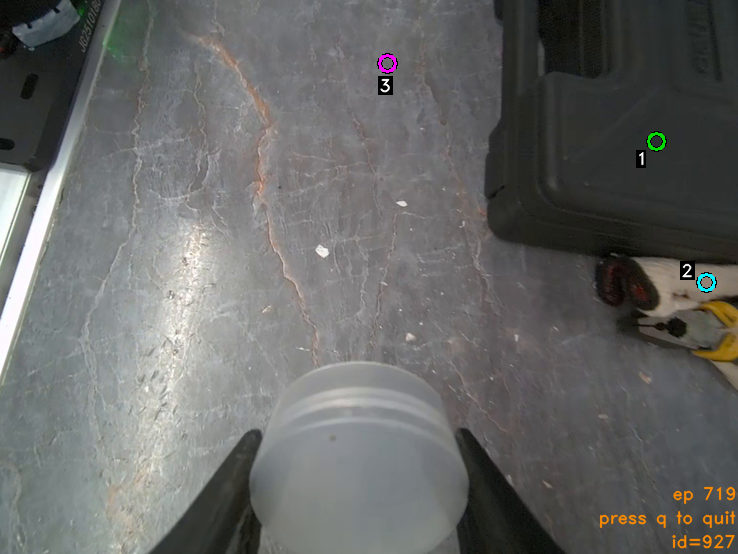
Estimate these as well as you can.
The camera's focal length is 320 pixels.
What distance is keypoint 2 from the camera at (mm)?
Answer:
198 mm.
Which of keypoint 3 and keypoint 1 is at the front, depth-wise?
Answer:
Keypoint 1.
